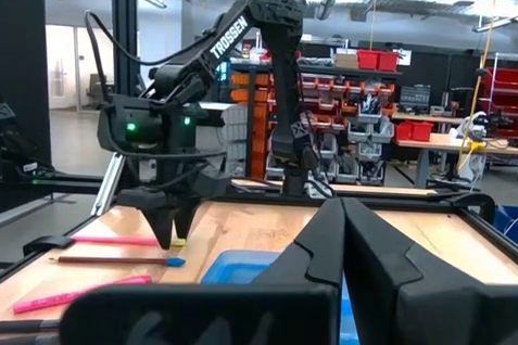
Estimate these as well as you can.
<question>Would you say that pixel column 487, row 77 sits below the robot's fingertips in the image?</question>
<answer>No.</answer>
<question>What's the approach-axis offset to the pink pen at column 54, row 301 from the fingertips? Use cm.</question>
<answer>21.2 cm along the approach axis.</answer>
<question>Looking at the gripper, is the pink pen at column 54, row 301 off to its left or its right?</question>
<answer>My answer: left.</answer>
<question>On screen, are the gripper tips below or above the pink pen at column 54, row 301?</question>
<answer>The gripper tips appear above the pink pen at column 54, row 301 in the photo.</answer>
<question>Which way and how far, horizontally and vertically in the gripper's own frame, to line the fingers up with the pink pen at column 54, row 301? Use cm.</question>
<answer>Go 28.8 cm to the left and 23.6 cm down.</answer>
